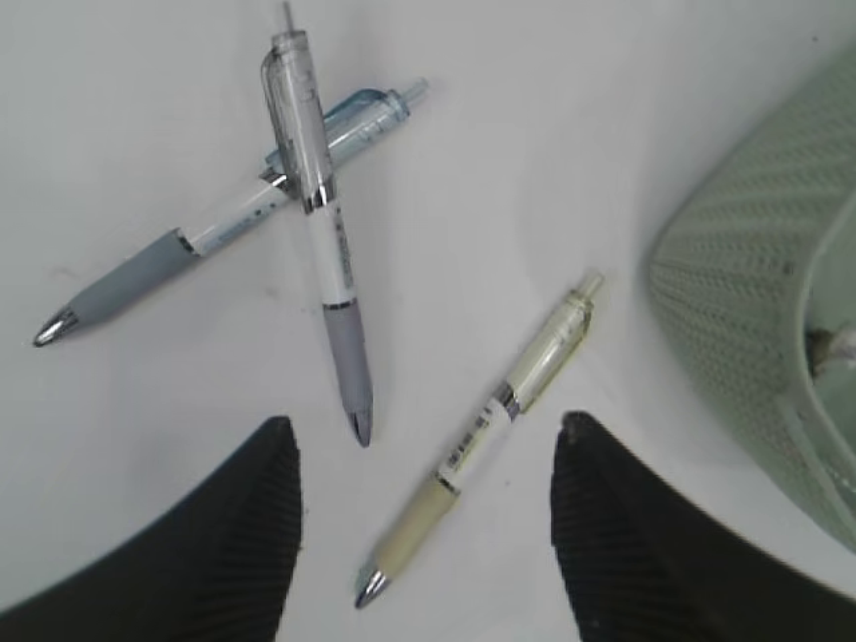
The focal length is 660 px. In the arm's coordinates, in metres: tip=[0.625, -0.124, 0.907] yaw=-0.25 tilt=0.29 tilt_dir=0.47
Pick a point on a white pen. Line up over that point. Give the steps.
White pen: pixel (318, 228)
Where the gripper would land: (350, 299)
Error right in the picture ~ -0.009 m
Error up in the picture ~ 0.024 m
Picture right, in the arm's axes = (cos(yaw), sin(yaw)) = (cos(-0.25), sin(-0.25)) = (0.969, -0.247)
Picture up, in the arm's axes = (-sin(yaw), cos(yaw)) = (0.247, 0.969)
Move = error right * picture right + error up * picture up = -0.009 * (0.969, -0.247) + 0.024 * (0.247, 0.969) = (-0.003, 0.025) m
New position = tip + move = (0.625, -0.124) + (-0.003, 0.025) = (0.622, -0.099) m
Length of the move = sqrt((-0.003)**2 + 0.025**2) = 0.025 m
Lined up already (within 0.02 m)? 0.025 >= 0.02, so no
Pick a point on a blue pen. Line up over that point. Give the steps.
Blue pen: pixel (221, 221)
Where the gripper would land: (350, 299)
Error right in the picture ~ -0.040 m
Error up in the picture ~ 0.026 m
Picture right, in the arm's axes = (cos(yaw), sin(yaw)) = (cos(-0.25), sin(-0.25)) = (0.969, -0.247)
Picture up, in the arm's axes = (-sin(yaw), cos(yaw)) = (0.247, 0.969)
Move = error right * picture right + error up * picture up = -0.040 * (0.969, -0.247) + 0.026 * (0.247, 0.969) = (-0.032, 0.035) m
New position = tip + move = (0.625, -0.124) + (-0.032, 0.035) = (0.593, -0.089) m
Length of the move = sqrt((-0.032)**2 + 0.035**2) = 0.047 m
Lined up already (within 0.02 m)? 0.047 >= 0.02, so no
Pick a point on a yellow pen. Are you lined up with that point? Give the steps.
Yellow pen: pixel (488, 428)
Where the gripper would land: (350, 299)
Error right in the picture ~ 0.049 m
Error up in the picture ~ -0.051 m
Picture right, in the arm's axes = (cos(yaw), sin(yaw)) = (cos(-0.25), sin(-0.25)) = (0.969, -0.247)
Picture up, in the arm's axes = (-sin(yaw), cos(yaw)) = (0.247, 0.969)
Move = error right * picture right + error up * picture up = 0.049 * (0.969, -0.247) + (-0.051) * (0.247, 0.969) = (0.035, -0.062) m
New position = tip + move = (0.625, -0.124) + (0.035, -0.062) = (0.660, -0.186) m
Length of the move = sqrt(0.035**2 + (-0.062)**2) = 0.071 m
Lined up (within 0.02 m)? 0.071 >= 0.02, so no
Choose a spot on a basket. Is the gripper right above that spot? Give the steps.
Basket: pixel (763, 323)
Where the gripper would land: (350, 299)
Error right in the picture ~ 0.101 m
Error up in the picture ~ 0.005 m (as if seen from straight overhead; perspective puts the point's pixel below the landing spot)
Picture right, in the arm's axes = (cos(yaw), sin(yaw)) = (cos(-0.25), sin(-0.25)) = (0.969, -0.247)
Picture up, in the arm's axes = (-sin(yaw), cos(yaw)) = (0.247, 0.969)
Move = error right * picture right + error up * picture up = 0.101 * (0.969, -0.247) + 0.005 * (0.247, 0.969) = (0.099, -0.020) m
New position = tip + move = (0.625, -0.124) + (0.099, -0.020) = (0.724, -0.144) m
Length of the move = sqrt(0.099**2 + (-0.020)**2) = 0.101 m
Lined up (within 0.02 m)? 0.101 >= 0.02, so no
